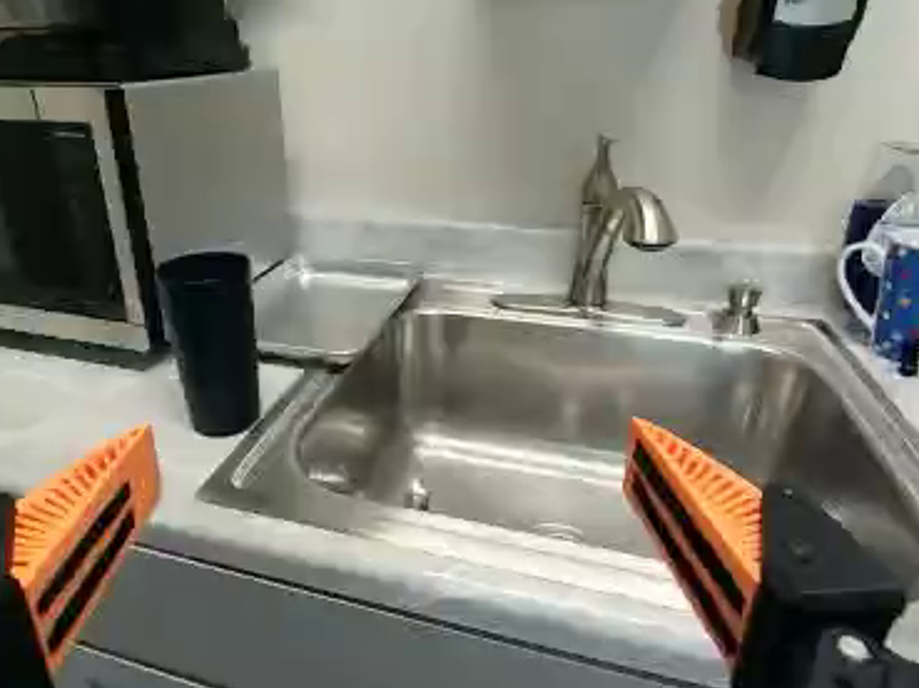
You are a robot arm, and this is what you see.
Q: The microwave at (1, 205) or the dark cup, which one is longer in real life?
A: The microwave
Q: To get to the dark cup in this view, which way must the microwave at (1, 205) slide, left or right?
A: Right
